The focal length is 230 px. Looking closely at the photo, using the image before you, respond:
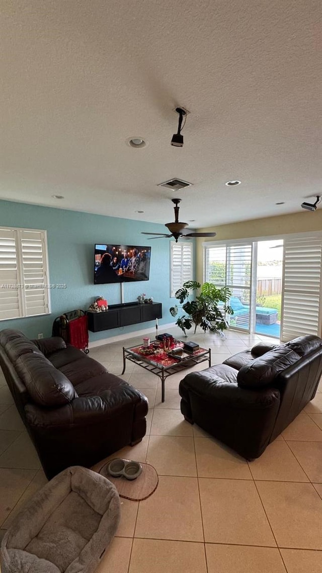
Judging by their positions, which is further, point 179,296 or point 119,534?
point 179,296

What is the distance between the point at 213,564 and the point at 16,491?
1.38 meters

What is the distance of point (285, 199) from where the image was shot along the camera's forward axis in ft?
11.4

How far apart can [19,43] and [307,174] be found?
2.67 m

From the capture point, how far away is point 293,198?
340cm

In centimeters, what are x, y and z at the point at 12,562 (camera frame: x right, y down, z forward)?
(-73, 135, 114)

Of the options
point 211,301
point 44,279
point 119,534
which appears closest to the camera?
point 119,534

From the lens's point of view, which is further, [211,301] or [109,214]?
[211,301]

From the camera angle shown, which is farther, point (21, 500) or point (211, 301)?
point (211, 301)

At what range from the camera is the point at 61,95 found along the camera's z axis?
134 centimetres

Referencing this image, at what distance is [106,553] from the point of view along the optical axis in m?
1.31

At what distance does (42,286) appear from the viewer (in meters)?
3.95

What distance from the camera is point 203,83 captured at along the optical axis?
4.11 ft

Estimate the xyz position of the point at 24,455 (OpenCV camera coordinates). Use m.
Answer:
(-1.17, 1.44, 1.99)

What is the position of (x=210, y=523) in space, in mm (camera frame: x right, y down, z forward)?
(310, 1483, 1459)

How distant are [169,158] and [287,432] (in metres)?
2.82

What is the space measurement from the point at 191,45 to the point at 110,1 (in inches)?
14.4

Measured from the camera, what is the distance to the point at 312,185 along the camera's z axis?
284cm

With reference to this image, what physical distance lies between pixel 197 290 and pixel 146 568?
567cm

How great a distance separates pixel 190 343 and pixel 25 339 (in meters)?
2.10

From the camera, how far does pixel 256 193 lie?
3166mm

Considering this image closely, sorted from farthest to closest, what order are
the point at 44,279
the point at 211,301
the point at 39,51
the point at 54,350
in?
the point at 211,301 > the point at 44,279 > the point at 54,350 > the point at 39,51

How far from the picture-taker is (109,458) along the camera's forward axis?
6.46 feet
